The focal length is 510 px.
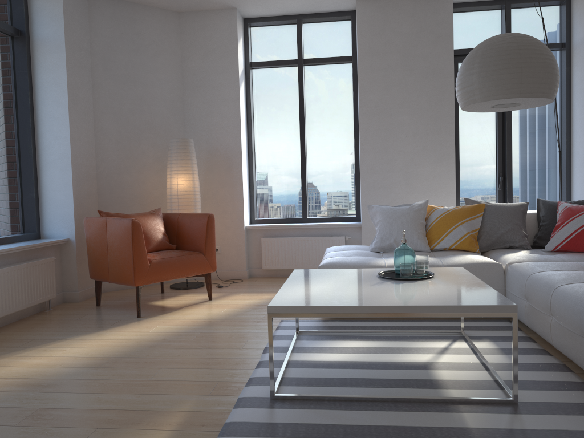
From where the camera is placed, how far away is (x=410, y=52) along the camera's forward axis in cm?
535

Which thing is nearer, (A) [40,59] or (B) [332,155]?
(A) [40,59]

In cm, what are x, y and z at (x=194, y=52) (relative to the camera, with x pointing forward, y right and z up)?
(563, -108, 185)

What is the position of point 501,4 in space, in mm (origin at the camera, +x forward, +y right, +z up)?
(5537, 2295, 2351)

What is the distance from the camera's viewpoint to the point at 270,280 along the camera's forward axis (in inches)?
220

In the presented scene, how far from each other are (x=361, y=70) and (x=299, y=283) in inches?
130

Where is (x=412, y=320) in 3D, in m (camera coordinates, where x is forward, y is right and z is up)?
(3.65, 0.87, -0.73)

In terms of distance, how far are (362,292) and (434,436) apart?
0.80m

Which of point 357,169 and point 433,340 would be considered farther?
point 357,169

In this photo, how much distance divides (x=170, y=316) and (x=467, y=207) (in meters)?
2.63

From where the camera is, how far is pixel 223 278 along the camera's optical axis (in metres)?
5.71

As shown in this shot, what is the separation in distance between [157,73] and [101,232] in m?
2.10

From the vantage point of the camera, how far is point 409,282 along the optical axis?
2775 millimetres

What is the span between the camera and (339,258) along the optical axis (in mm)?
3920

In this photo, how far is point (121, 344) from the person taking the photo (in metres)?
3.32

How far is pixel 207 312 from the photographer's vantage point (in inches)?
163

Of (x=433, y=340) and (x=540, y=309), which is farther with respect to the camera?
(x=433, y=340)

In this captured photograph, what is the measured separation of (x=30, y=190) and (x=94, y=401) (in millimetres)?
2928

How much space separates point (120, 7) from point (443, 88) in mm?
3466

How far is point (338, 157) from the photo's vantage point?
19.6 ft

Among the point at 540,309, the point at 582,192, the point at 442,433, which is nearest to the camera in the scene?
the point at 442,433

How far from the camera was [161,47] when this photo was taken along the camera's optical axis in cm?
550

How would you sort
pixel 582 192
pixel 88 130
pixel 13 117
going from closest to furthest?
pixel 13 117 < pixel 88 130 < pixel 582 192
